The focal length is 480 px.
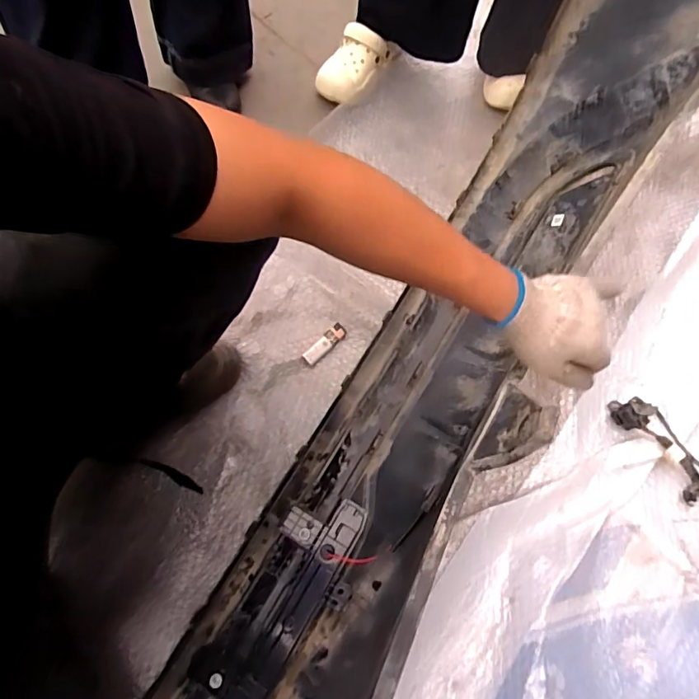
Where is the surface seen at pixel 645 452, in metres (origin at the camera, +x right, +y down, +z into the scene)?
(0.412, 0.143, 0.665)

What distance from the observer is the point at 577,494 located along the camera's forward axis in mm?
643

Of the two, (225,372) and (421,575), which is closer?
(421,575)

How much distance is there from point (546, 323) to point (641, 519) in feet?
1.24

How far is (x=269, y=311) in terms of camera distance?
75.0cm

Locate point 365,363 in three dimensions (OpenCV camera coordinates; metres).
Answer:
(0.024, 0.020, 0.709)

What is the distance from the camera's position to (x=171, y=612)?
23.15 inches

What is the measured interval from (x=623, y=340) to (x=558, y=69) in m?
0.41

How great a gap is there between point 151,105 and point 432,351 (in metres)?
0.52

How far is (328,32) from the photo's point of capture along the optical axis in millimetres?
1145

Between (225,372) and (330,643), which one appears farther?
(225,372)

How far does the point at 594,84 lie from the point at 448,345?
0.42 metres

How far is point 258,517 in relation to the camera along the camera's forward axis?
0.64 meters

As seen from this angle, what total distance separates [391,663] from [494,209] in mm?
628

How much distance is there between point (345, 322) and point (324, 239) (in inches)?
14.88

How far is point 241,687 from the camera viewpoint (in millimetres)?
529

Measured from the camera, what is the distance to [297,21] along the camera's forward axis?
1185mm

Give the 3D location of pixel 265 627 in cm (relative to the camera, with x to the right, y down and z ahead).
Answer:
(-10.1, 33.5, 57.7)

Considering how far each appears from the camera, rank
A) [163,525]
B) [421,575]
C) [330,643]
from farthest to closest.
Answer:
[163,525], [330,643], [421,575]

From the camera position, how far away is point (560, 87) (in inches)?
27.73

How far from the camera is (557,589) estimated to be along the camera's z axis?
58.3cm

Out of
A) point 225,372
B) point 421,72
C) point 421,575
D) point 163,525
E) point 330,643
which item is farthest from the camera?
point 421,72

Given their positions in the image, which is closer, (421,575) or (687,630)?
(421,575)
